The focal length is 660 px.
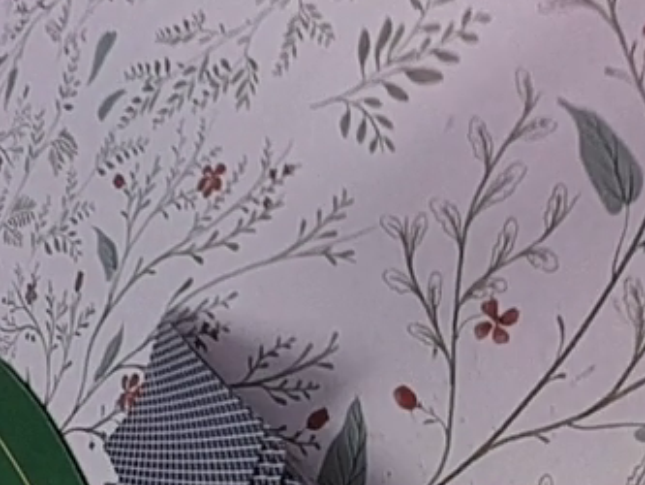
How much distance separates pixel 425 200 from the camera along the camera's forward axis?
0.617 feet

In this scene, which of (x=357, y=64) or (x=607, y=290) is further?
(x=357, y=64)

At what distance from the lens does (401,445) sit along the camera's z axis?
0.174 meters

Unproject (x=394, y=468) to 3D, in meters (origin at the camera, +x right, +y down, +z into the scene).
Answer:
(0.020, 0.062, 0.174)

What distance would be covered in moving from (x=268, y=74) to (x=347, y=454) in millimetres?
139

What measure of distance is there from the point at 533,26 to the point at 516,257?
0.067 m

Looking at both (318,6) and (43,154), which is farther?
(43,154)

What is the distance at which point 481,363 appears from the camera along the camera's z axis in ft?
0.546

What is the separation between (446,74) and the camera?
7.61 inches

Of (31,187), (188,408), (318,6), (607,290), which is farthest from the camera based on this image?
(31,187)

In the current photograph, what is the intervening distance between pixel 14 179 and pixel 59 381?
0.465ft

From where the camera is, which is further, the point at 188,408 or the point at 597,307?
the point at 188,408

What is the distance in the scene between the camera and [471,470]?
0.527 feet

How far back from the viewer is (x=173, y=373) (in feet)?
0.728

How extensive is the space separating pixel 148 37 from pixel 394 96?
6.07 inches

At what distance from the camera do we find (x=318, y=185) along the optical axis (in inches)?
8.45

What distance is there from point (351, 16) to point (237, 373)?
0.422ft

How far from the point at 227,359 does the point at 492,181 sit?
0.107 m

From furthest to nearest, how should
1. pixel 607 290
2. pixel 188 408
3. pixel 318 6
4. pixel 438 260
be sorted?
pixel 318 6
pixel 188 408
pixel 438 260
pixel 607 290

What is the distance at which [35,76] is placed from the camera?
376 millimetres

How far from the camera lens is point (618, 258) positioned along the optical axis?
0.150m

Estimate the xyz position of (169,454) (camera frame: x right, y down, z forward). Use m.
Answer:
(-0.050, 0.070, 0.205)

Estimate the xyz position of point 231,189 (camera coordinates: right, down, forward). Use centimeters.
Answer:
(-3.3, -2.0, 24.0)
